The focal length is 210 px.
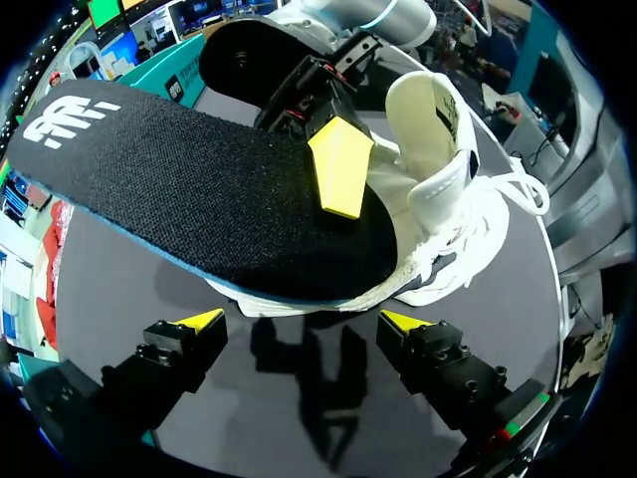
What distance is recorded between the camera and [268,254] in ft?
0.221

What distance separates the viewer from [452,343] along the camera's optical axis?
6.3cm

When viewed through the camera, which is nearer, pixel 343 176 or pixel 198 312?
pixel 343 176

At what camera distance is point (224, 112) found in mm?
309

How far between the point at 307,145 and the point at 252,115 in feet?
0.905

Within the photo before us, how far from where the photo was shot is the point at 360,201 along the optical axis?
0.089 metres

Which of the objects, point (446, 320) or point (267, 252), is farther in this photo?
point (446, 320)

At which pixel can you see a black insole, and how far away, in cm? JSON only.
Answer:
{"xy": [200, 189], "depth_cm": 6.0}

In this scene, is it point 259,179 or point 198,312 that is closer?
point 259,179

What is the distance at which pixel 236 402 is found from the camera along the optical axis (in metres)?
0.141

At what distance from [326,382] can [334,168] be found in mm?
168

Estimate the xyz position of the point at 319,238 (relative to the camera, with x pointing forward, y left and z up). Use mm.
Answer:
(81, -4, -1)

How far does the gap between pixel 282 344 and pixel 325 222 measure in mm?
131

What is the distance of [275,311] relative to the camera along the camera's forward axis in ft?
0.545

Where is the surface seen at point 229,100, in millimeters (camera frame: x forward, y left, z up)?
(328, 159, 268)

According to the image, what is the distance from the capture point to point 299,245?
75 millimetres

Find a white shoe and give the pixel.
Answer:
[449, 189]

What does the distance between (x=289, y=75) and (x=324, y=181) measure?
0.098m

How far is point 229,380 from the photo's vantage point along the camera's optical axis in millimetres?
151
